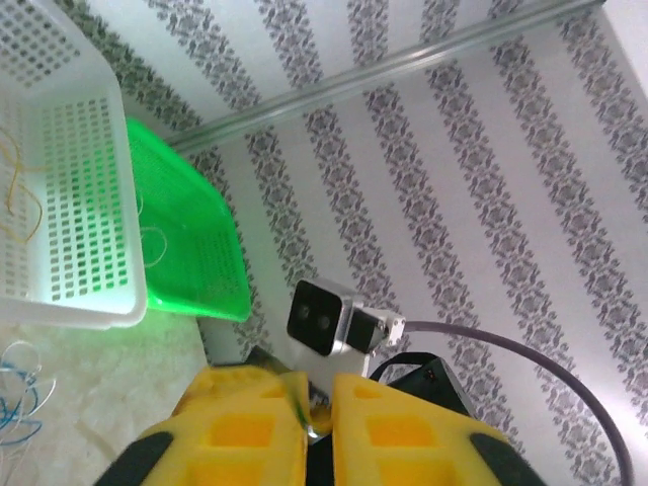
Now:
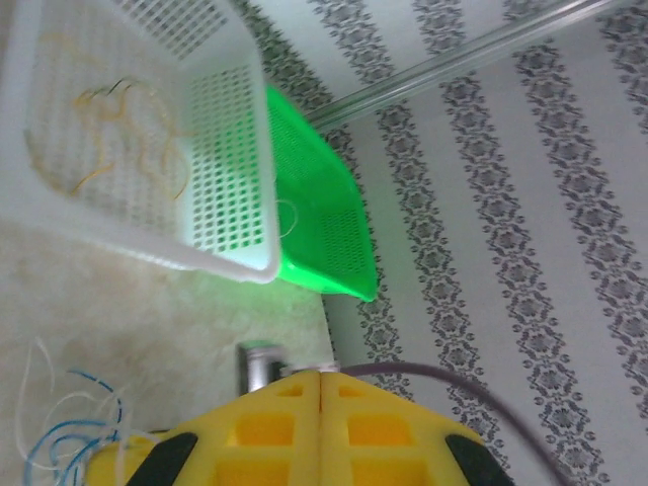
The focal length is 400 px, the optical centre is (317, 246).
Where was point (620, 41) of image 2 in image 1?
[442, 91]
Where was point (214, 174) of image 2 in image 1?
[71, 213]
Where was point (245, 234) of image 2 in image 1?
[109, 275]
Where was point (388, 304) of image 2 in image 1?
[262, 319]
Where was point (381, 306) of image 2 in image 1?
[256, 322]
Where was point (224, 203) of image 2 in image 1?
[84, 243]
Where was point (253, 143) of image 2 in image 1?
[114, 181]
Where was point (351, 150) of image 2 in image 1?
[222, 172]
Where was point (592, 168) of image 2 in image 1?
[427, 195]
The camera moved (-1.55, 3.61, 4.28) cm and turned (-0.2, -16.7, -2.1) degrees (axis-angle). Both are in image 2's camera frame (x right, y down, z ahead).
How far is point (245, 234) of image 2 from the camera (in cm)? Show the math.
Match in image 1: (109, 275)
Lens distortion: small
With the camera's turn undone = (109, 275) rotated by (0.2, 16.7, 2.1) degrees = (240, 266)
Disparity in y = 266 - 234 = 32 px
Pixels from centre = 266 - 246 = 20 px
Depth = (focal length · move down - pixels from centre · move ahead) / disparity = (400 · 3.61 - 20 · 4.28) / 32 = (1444 - 85.6) / 32 = 1358.4 / 32 = 42.5 cm
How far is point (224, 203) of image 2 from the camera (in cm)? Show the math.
Match in image 1: (84, 243)
Lens distortion: small
With the camera's turn undone = (84, 243) rotated by (0.2, 16.7, 2.1) degrees = (221, 236)
Disparity in y = 236 - 203 = 33 px
Pixels from centre = 236 - 246 = -10 px
Depth = (focal length · move down - pixels from centre · move ahead) / disparity = (400 · 3.61 - (-10) · 4.28) / 33 = (1444 - (-42.8)) / 33 = 1486.8 / 33 = 45.1 cm
